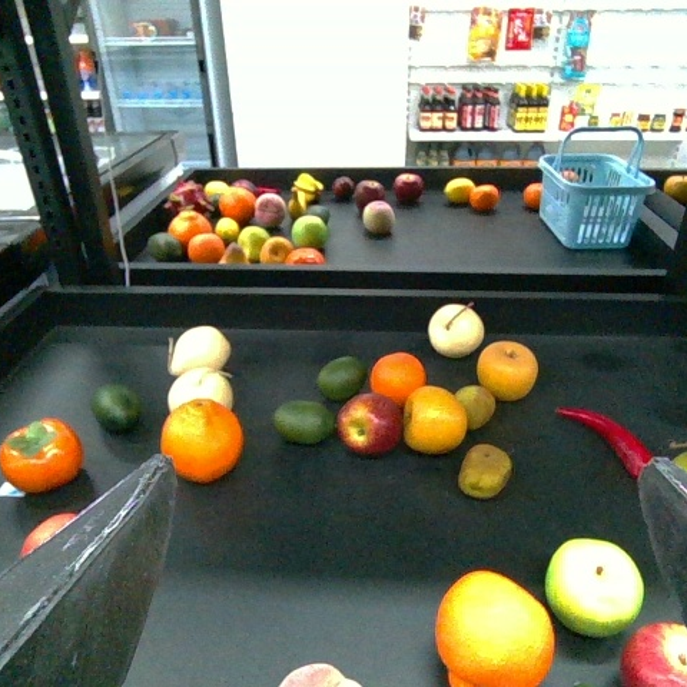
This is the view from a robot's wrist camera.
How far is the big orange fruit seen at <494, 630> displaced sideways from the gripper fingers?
0.101 meters right
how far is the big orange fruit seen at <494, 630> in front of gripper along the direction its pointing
0.204 meters
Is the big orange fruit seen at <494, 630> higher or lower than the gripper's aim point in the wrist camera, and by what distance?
0.350 meters down
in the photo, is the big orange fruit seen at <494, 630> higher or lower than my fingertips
lower
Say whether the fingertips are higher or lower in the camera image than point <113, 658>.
higher
